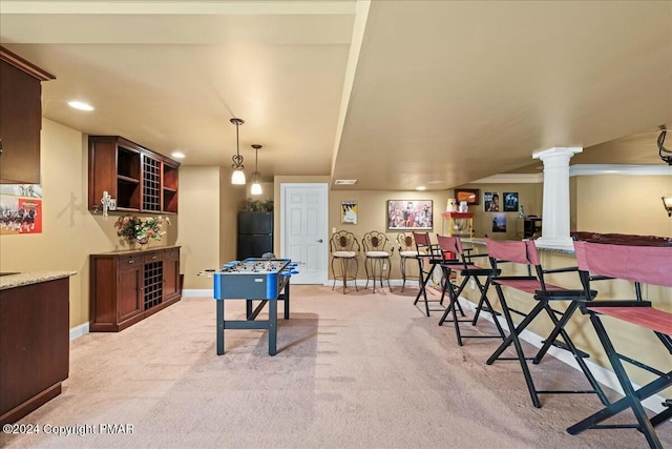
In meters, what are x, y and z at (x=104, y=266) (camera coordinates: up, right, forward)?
(-0.48, -2.66, 3.47)

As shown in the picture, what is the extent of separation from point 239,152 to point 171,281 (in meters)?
2.30

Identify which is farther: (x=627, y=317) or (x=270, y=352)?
(x=270, y=352)

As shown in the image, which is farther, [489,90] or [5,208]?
[5,208]

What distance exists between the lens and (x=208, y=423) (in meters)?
1.85

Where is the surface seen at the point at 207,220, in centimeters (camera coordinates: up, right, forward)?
(7, -221, 518)

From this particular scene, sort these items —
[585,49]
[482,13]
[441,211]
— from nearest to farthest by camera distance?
[482,13], [585,49], [441,211]

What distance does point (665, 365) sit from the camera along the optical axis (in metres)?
1.96

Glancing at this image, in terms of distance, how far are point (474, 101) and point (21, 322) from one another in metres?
3.14

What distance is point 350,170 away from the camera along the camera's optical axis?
4.14 meters

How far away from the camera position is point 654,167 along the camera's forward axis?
5617mm

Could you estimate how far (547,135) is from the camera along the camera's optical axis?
2.60 m

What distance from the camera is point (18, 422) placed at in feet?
6.14

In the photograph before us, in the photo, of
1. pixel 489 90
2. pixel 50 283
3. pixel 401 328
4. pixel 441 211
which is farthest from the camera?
pixel 441 211

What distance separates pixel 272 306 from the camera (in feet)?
9.29

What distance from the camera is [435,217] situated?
6.37 meters

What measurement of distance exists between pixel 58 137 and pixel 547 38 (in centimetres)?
420

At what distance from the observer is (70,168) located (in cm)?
330

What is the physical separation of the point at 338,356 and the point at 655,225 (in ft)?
22.0

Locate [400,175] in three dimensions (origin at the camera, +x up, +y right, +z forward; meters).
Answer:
(0.74, 0.97, 4.52)

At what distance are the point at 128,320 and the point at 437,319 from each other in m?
3.82

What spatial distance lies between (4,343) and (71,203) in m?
2.01

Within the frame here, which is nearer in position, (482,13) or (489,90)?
(482,13)
